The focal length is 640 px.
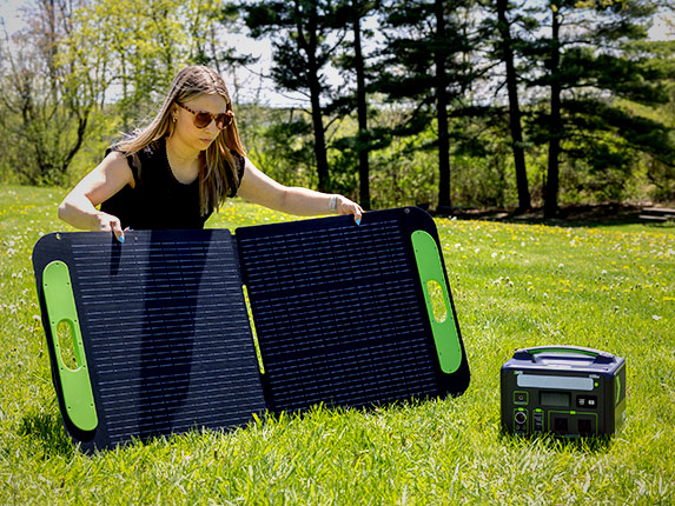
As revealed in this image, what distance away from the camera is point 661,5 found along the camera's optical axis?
20710 mm

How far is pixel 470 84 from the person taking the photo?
2669 centimetres

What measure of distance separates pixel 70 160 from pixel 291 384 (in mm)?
33720

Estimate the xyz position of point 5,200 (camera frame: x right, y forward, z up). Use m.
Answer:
(-9.24, 17.73, 1.46)

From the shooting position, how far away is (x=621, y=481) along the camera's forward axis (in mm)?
2637

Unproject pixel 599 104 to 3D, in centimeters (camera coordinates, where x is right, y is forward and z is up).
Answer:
(1052, 2601, 600)

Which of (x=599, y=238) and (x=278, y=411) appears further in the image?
(x=599, y=238)

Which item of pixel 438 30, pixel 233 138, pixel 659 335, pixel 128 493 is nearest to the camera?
pixel 128 493

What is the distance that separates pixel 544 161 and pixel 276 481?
31.2 m

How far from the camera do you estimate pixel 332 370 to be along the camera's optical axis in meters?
3.34

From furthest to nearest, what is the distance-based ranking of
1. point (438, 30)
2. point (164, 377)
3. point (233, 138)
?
point (438, 30), point (233, 138), point (164, 377)

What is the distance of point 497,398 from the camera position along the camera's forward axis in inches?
138

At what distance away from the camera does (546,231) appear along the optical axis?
49.9 feet

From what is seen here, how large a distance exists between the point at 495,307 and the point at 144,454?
379 cm

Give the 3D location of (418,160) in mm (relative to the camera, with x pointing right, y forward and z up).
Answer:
(3925, 31121, 4471)

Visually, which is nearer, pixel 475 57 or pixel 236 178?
pixel 236 178

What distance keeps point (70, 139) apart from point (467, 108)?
20.6 m

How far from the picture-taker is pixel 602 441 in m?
2.97

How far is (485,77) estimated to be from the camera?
90.2 ft

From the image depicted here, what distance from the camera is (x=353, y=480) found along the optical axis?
2569 millimetres

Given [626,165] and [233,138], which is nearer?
[233,138]

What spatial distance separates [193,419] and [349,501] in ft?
3.15

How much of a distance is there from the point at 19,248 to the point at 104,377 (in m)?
6.50
